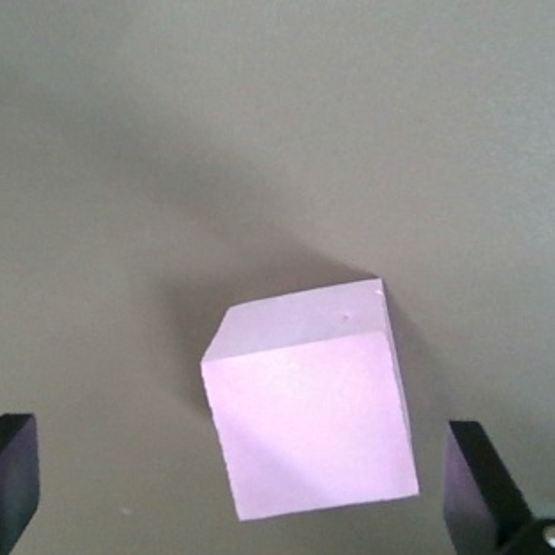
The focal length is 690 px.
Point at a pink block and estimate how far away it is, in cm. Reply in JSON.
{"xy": [309, 400], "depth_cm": 22.6}
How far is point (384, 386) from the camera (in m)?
0.222
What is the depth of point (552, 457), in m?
0.282
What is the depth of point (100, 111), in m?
0.280
